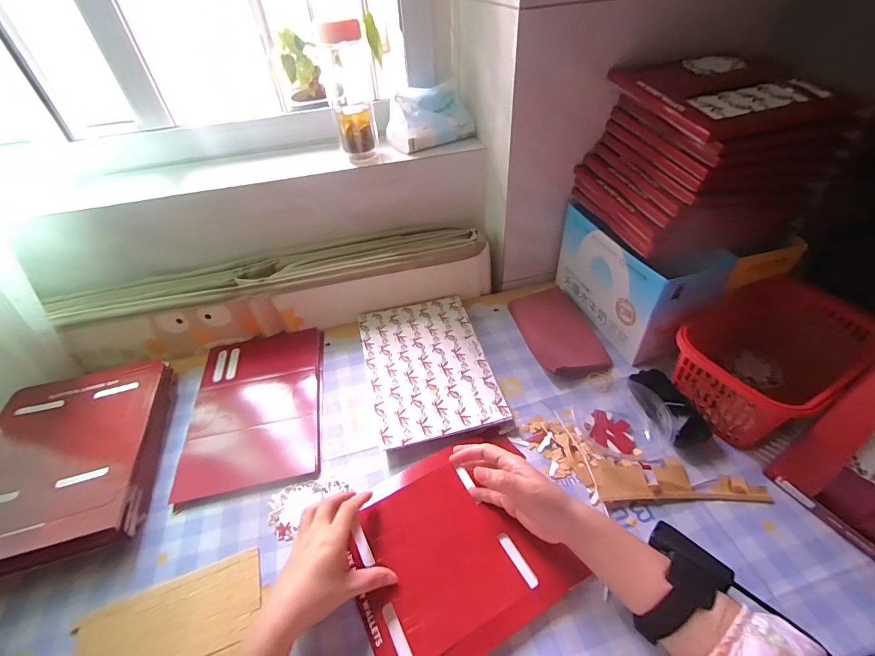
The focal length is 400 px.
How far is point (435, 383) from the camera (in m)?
0.60
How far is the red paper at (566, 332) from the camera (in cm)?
65.1
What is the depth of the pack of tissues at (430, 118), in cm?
65.9
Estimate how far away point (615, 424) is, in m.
0.50
